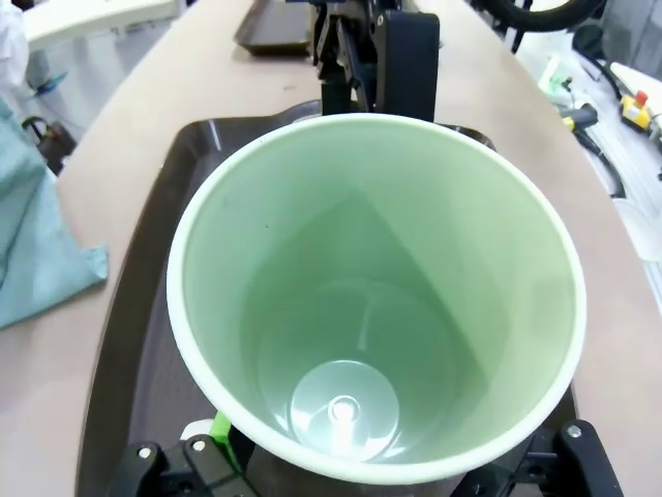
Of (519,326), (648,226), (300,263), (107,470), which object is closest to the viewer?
(519,326)

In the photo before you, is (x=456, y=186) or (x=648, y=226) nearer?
(x=456, y=186)

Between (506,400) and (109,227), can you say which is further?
(109,227)

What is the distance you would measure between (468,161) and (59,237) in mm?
283

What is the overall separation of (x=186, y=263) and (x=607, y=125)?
0.972m

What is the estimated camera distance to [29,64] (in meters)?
2.069

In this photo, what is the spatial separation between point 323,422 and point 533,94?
1.645ft

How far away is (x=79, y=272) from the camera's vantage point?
0.239m

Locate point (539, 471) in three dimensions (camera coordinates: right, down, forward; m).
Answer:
(0.057, 0.059, 0.080)

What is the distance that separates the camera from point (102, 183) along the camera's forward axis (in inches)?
12.30

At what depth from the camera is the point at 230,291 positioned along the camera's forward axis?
113mm

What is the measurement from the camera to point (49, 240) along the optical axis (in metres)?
0.235

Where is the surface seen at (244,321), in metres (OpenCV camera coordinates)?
(-0.029, 0.023, 0.126)

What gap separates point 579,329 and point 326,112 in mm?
245

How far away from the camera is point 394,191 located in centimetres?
12.8

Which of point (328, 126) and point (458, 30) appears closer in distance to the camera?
point (328, 126)

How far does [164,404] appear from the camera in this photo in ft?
0.660

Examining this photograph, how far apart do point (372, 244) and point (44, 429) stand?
0.244m

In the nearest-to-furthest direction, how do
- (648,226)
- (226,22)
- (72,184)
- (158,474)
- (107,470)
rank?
1. (158,474)
2. (107,470)
3. (72,184)
4. (648,226)
5. (226,22)

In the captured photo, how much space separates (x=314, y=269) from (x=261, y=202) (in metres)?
0.044

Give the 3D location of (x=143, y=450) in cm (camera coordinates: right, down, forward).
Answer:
(-5.0, 5.3, 8.3)

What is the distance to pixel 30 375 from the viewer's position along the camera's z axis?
0.661 feet

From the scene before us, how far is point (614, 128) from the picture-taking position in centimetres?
68.7
